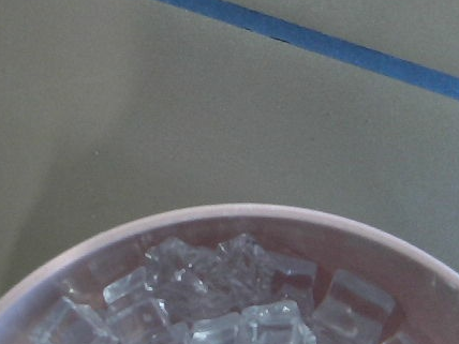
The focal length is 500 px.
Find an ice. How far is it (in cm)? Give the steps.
Position in the image: (275, 341)
Endpoints: (236, 341), (314, 341)
Span in pixels = 314 - 236 = 78 px
Actual span ≈ 2.9 cm
Depth = focal length × actual span / span in pixels = 500 × 2.9 / 78 = 18.6 cm
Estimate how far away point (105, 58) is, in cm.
24.3
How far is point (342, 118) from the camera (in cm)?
23.9
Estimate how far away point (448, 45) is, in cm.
24.0
